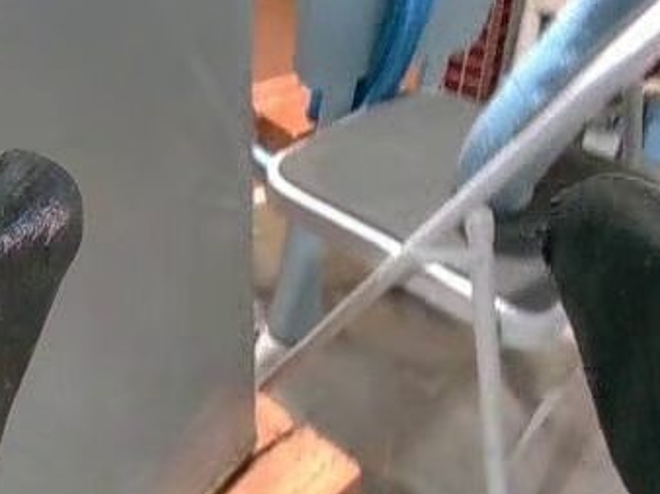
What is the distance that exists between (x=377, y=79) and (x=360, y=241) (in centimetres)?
29.4

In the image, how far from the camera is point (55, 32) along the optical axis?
42.4 centimetres

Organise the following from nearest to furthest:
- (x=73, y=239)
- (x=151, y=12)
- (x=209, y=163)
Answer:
1. (x=73, y=239)
2. (x=151, y=12)
3. (x=209, y=163)

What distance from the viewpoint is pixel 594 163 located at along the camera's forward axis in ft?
3.353

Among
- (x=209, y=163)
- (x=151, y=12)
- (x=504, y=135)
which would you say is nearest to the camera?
(x=151, y=12)

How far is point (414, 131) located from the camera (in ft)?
3.381

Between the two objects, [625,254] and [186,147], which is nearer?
[625,254]

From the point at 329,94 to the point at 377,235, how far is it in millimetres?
282

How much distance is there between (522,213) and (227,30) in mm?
478

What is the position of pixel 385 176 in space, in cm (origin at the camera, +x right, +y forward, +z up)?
(6.3, 94.3, 8.4)

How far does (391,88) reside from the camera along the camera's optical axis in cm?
108.2

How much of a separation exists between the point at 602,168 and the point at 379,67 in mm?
306

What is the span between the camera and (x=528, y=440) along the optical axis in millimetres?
1150

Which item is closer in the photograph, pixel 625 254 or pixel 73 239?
pixel 625 254

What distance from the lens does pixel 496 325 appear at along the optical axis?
0.808 metres

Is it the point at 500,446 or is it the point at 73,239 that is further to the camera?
the point at 500,446

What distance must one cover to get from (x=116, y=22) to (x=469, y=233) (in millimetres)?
417

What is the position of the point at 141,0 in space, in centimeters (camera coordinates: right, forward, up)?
(-11.9, 47.5, 15.5)

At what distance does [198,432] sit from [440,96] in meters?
0.606

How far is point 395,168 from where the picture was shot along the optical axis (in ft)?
3.147

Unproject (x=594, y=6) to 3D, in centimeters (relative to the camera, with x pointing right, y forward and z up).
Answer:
(23.9, 73.1, 22.0)

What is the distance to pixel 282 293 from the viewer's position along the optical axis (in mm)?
1226

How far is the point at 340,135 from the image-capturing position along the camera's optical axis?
1.011 metres
